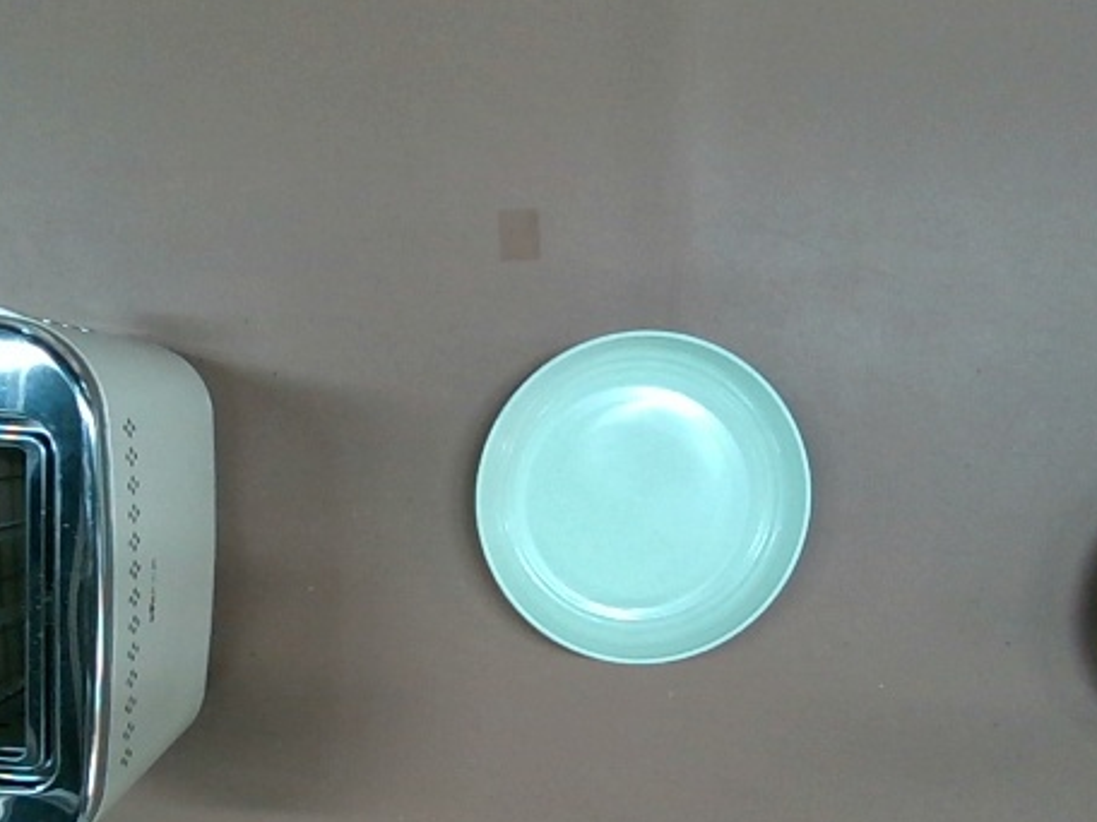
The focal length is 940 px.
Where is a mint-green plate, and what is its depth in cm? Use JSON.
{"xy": [643, 491], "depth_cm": 56.8}
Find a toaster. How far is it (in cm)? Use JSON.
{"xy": [49, 453], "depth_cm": 39.2}
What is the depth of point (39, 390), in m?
0.387
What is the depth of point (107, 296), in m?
0.560
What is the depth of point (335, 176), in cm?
55.1
